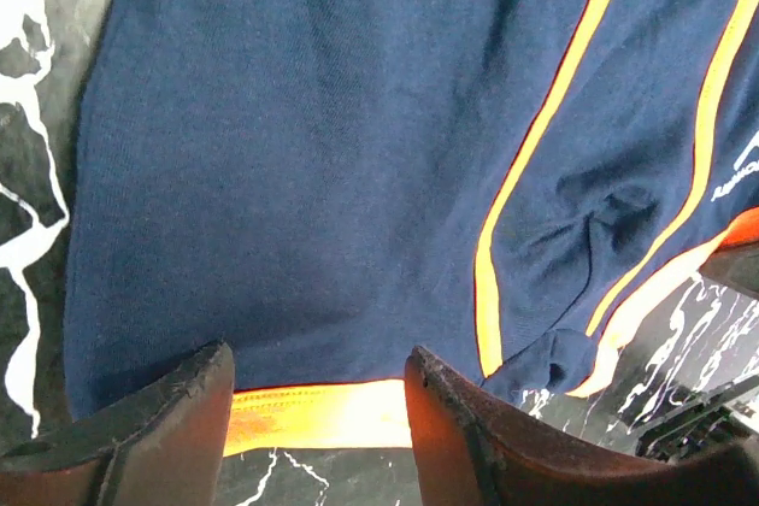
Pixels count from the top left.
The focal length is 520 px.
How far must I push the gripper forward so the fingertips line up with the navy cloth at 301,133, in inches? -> 1.1 inches
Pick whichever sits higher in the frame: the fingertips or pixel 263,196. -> pixel 263,196
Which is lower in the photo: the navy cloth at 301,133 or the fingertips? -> the fingertips
